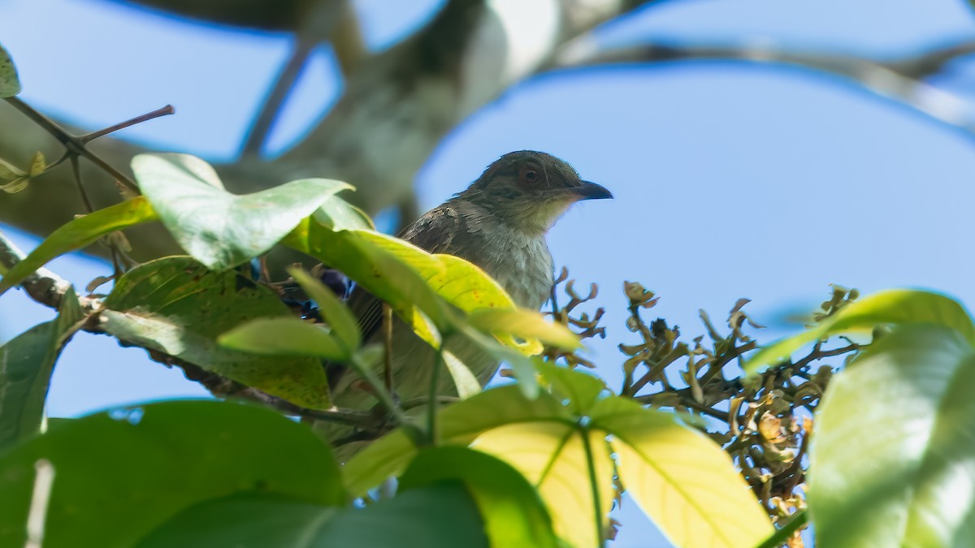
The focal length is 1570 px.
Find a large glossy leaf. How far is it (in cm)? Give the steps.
Location: (203, 317)
Edge pixels: (119, 280), (327, 387)
Apparent size = √((327 - 119)² + (387 - 280)²) = 234 px
True size ≈ 6.3 cm
Depth = focal length · true size / apparent size = 1570 · 6.3 / 234 = 42.3 cm
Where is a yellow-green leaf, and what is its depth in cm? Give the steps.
Location: (679, 476)
Edge pixels: (595, 403), (756, 543)
Apparent size = √((756 - 595)² + (543 - 403)²) = 213 px
True size ≈ 5.1 cm
Depth = focal length · true size / apparent size = 1570 · 5.1 / 213 = 37.6 cm
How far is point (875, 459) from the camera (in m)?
0.346
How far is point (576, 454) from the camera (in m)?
0.374
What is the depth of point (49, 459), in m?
0.349
